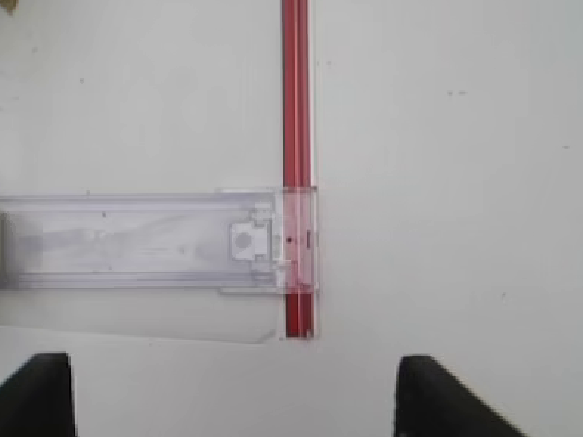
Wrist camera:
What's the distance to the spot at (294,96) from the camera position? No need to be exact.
27 centimeters
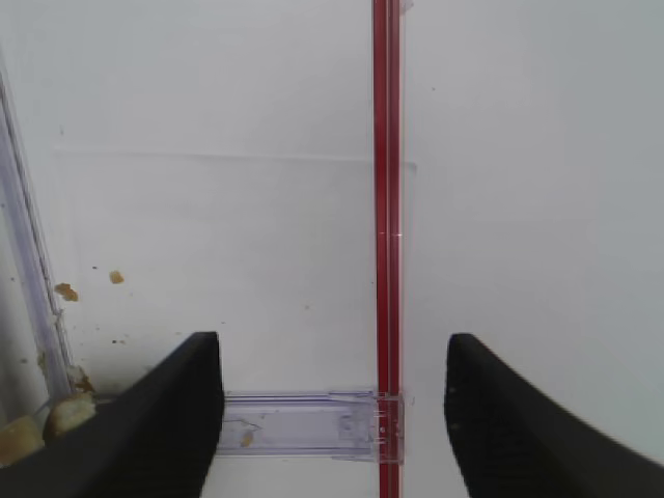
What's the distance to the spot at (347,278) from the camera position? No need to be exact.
23 centimeters
